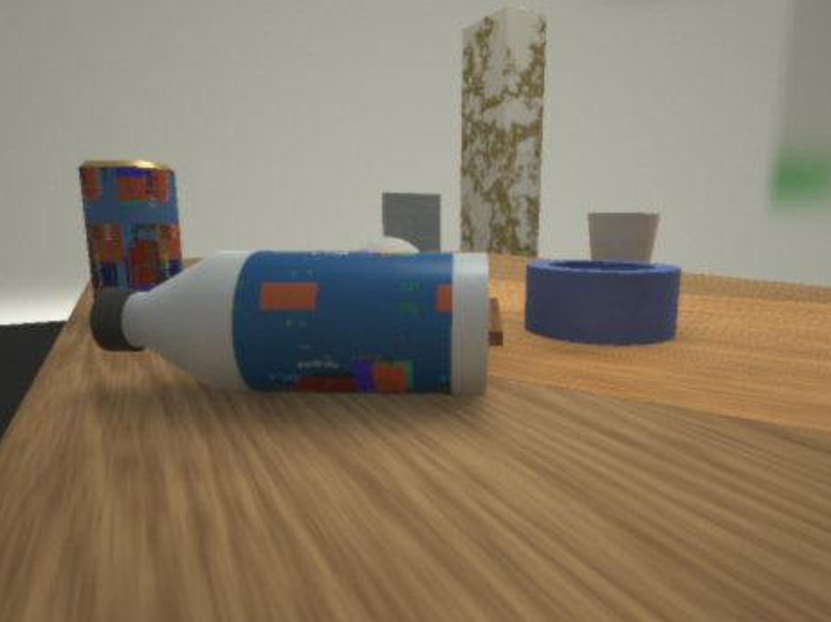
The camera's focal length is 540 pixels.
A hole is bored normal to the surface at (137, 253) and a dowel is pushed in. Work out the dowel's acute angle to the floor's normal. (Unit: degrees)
Approx. 90°.

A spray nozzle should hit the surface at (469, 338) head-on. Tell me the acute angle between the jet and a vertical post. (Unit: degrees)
Approx. 89°.

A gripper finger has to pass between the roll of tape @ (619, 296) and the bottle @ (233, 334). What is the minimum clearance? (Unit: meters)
Approx. 0.10 m.

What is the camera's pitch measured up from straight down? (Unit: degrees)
Approx. 80°.

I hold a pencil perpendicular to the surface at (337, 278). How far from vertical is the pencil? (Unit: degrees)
Approx. 44°.

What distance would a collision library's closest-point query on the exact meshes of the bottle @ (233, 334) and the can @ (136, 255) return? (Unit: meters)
Approx. 0.17 m.

